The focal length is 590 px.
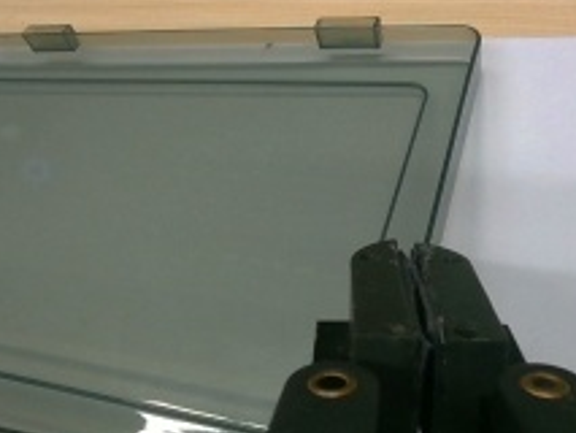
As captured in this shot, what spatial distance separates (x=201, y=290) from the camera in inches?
6.04

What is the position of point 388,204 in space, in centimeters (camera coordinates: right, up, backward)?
(2.7, 0.3, -15.4)

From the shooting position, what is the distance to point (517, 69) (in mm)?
165

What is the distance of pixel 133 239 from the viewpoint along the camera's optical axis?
174 millimetres

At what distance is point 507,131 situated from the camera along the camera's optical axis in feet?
0.509

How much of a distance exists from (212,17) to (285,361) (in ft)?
0.602

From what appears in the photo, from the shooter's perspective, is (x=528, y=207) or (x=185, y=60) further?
(x=185, y=60)

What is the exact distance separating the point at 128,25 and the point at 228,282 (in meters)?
0.173

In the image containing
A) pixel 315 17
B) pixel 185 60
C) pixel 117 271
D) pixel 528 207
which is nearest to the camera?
pixel 528 207

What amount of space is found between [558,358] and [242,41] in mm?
154

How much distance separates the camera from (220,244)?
0.163m

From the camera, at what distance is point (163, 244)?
16.9 centimetres

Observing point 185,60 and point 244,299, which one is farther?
point 185,60

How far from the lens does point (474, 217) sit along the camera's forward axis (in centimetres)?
14.4

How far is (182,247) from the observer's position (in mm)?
167

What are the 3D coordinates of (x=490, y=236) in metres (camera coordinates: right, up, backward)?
(0.050, -0.005, -0.140)

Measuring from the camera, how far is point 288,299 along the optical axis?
0.458 ft

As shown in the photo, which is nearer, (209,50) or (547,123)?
(547,123)

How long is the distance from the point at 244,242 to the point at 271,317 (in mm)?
30

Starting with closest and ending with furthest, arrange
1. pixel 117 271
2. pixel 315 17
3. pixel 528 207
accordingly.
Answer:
pixel 528 207
pixel 117 271
pixel 315 17

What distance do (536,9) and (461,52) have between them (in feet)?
0.173

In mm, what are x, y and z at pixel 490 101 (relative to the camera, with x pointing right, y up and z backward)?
(57, 32, -162)

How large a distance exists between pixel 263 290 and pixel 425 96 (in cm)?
7.7
